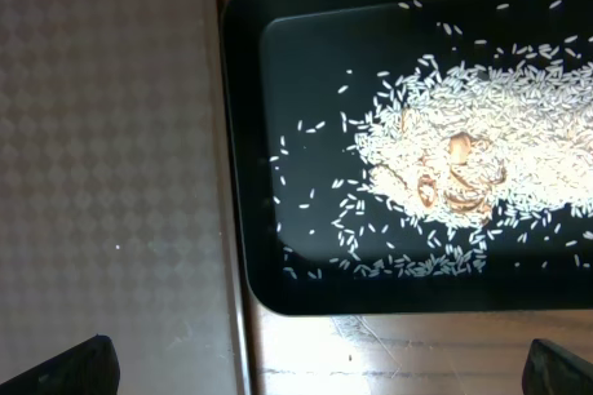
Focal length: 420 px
**Relative to the gripper's current aim, how far over and up or down is the black tray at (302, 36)?**
0.9 cm to the left, 6.8 cm up

**What's the distance to the black tray from the camera position?**
approx. 25.5 cm

